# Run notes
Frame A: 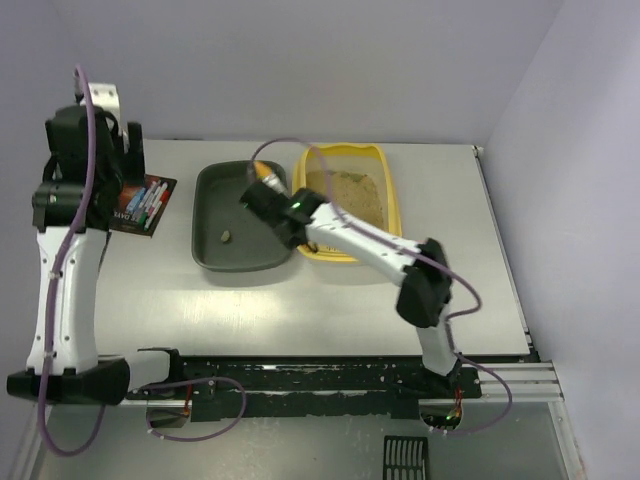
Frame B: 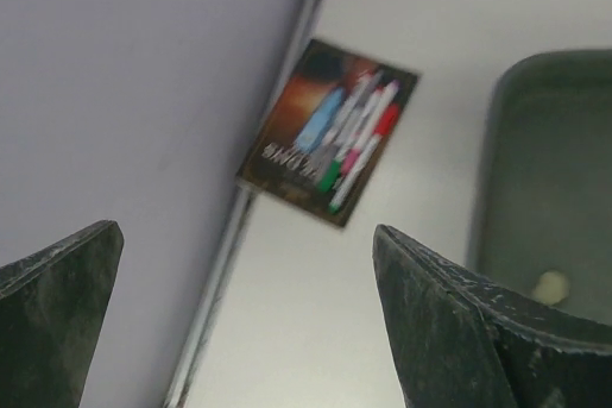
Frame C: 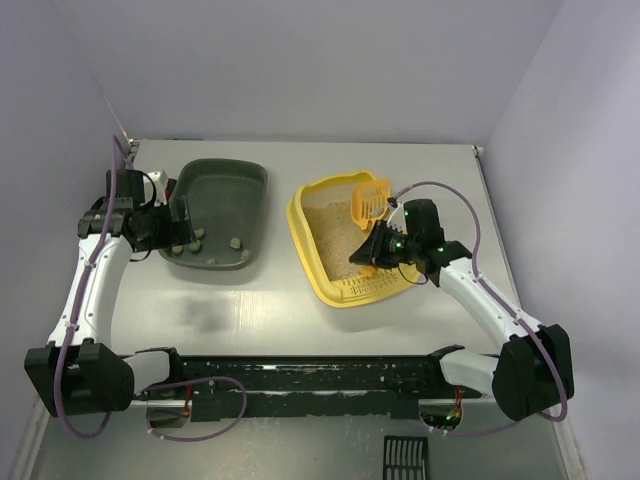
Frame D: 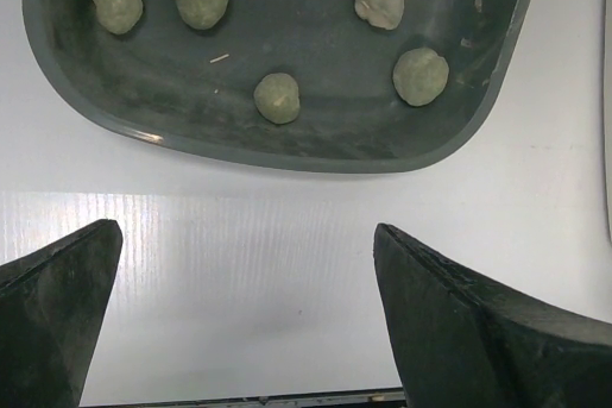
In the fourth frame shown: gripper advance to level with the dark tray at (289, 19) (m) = 0.181
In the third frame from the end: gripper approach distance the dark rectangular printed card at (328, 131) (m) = 0.318
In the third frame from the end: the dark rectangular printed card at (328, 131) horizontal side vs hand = right
